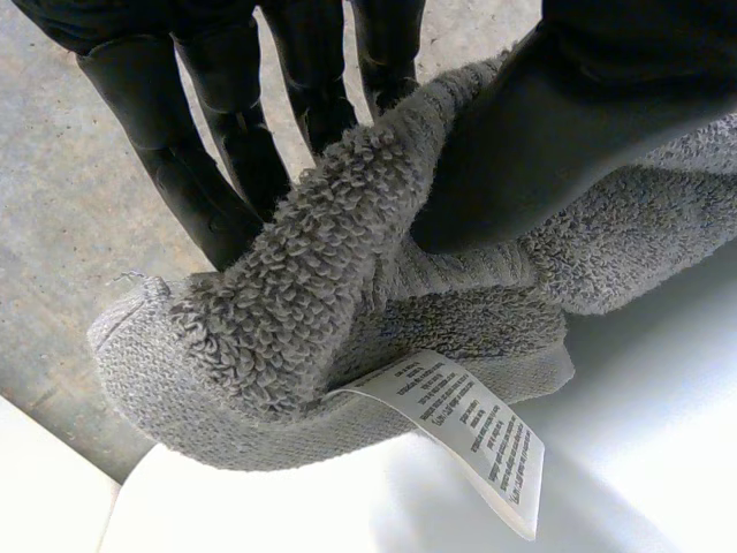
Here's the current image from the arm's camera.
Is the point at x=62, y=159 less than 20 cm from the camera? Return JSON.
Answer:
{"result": false}
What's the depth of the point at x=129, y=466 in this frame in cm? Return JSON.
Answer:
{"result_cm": 57.2}
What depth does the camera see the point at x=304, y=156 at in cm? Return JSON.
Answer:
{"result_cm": 59.6}
